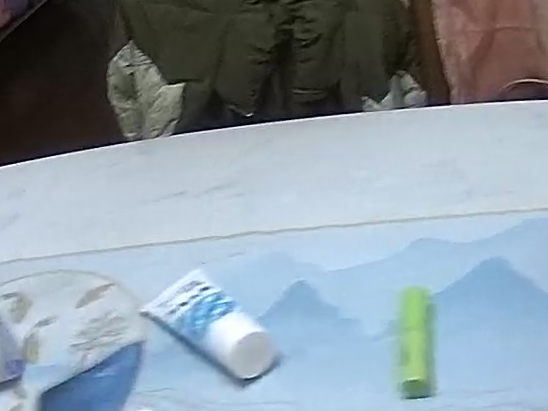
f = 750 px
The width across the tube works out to 4 cm.
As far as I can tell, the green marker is 45 cm from the camera.
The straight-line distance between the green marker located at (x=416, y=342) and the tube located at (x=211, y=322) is 13 cm.
